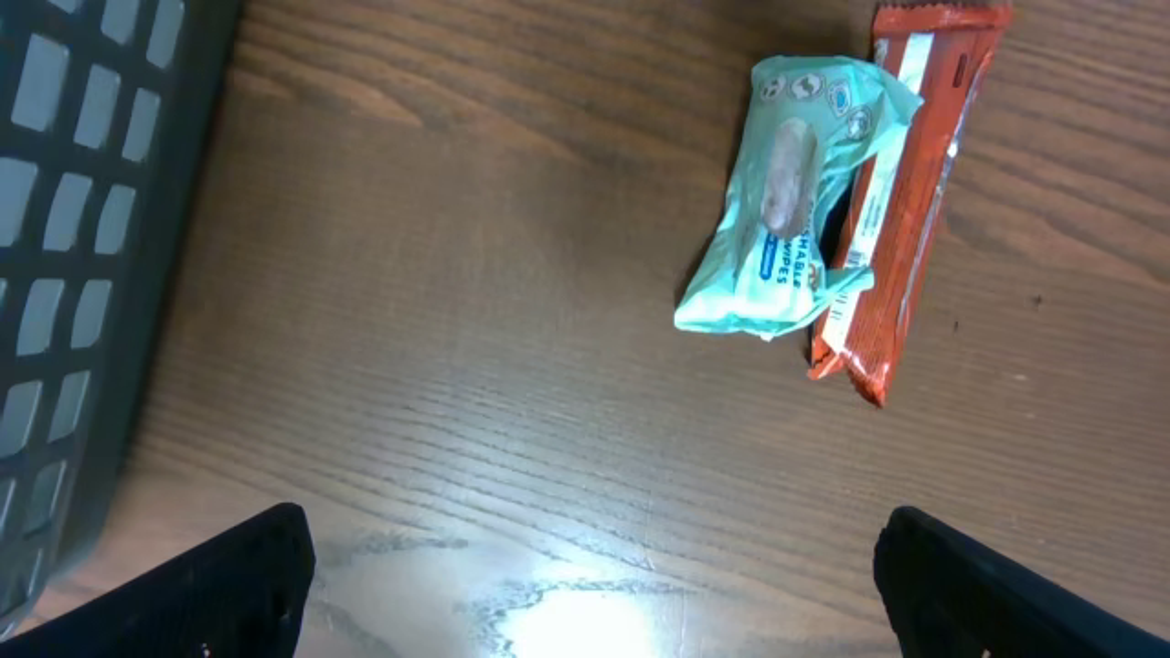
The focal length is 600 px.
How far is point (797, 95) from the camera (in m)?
0.22
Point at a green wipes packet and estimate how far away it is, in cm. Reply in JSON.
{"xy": [830, 112], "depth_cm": 22.3}
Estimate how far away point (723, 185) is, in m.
0.27
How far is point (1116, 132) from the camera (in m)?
0.27
